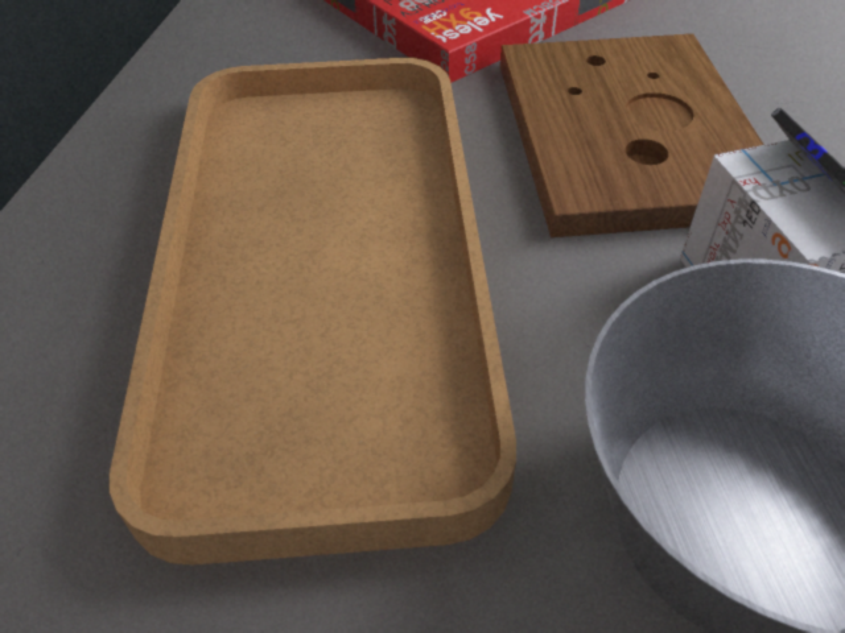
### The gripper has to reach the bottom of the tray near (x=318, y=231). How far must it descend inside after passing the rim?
about 16 millimeters

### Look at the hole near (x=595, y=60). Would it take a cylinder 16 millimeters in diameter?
no

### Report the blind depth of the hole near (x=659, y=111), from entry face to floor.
about 3 millimeters

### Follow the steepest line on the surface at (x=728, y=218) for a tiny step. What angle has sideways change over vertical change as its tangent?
about 0°

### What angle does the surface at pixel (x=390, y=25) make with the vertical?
about 1°

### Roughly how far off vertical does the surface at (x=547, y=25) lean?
about 0°

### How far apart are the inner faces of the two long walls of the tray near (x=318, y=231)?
about 128 millimeters

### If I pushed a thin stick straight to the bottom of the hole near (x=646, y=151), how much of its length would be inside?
about 10 millimeters

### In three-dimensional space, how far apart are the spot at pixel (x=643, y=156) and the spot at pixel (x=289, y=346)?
about 210 millimeters

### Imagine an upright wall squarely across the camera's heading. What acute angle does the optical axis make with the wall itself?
about 41°

